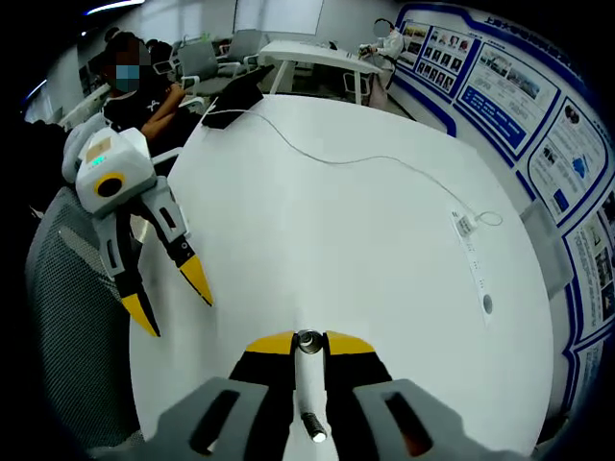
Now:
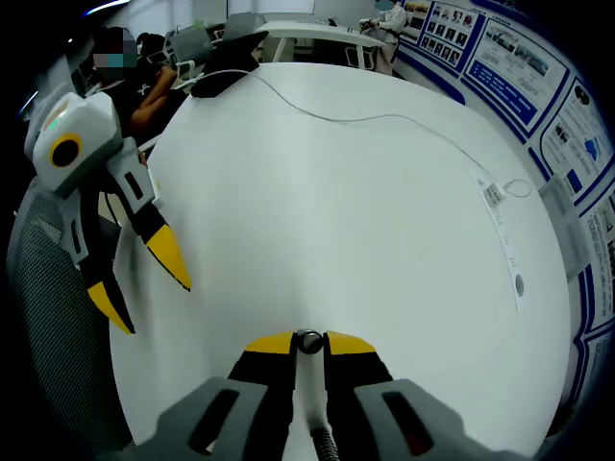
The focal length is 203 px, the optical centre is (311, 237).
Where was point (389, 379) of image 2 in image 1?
on the gripper
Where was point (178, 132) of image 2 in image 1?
[190, 161]
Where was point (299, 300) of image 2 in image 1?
[294, 312]
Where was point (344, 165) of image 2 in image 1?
[332, 205]
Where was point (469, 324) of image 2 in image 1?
[435, 336]
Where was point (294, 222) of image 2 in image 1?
[291, 252]
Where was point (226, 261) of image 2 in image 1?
[237, 281]
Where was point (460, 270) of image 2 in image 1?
[427, 292]
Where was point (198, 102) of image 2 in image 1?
[208, 132]
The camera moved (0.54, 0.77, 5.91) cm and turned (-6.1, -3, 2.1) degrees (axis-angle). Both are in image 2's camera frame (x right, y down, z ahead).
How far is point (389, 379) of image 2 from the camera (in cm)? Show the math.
Match in image 1: it moves with the camera, so can't triangulate
Depth by eye: about 5.5 cm
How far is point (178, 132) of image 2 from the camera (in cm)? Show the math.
Match in image 1: (190, 161)
Lens distortion: too large to triangulate
Depth by eye: about 25.7 cm
